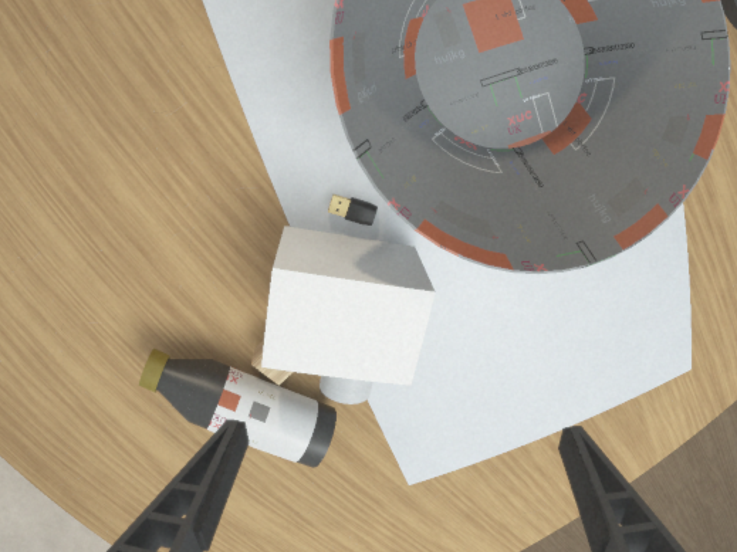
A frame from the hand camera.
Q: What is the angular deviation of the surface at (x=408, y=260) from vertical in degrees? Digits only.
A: 0
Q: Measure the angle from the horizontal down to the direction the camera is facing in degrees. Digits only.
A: 67
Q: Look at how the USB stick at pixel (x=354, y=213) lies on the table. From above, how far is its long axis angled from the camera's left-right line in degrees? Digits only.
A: 18
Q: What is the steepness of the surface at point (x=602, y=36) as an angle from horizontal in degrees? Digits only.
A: 59
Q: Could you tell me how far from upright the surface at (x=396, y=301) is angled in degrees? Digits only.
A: 90
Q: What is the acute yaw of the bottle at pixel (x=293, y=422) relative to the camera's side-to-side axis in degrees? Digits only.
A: 27
